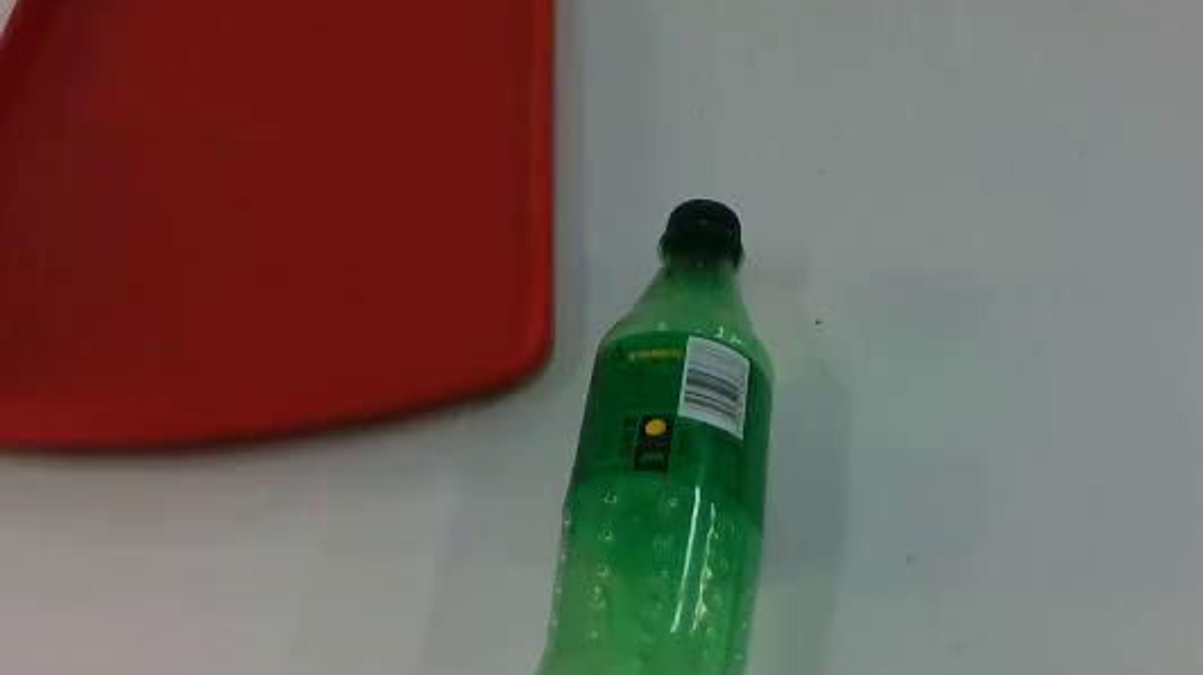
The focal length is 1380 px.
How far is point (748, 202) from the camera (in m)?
0.576
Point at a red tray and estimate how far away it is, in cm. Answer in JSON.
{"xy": [279, 60], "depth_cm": 64.6}
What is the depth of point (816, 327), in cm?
53.0
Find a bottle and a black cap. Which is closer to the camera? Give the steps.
Bottle: pixel (658, 569), depth: about 39.3 cm
Black cap: pixel (703, 227), depth: about 50.7 cm
Compare the depths: 39.3 < 50.7
Closer: bottle
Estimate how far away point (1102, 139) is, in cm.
59.3
